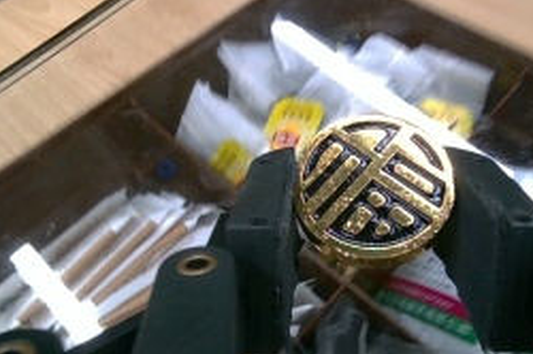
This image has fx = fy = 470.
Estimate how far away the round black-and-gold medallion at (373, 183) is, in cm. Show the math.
True size ≈ 3.0 cm
Edge pixels: (370, 115), (378, 264)
Size in the image = √((378 − 370)² + (264 − 115)²) = 149 px
Depth = focal length × true size ÷ size in the image = 470 × 3.0 ÷ 149 = 9.5 cm
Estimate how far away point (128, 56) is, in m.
0.305
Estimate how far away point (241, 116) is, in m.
0.208
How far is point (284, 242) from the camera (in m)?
0.076
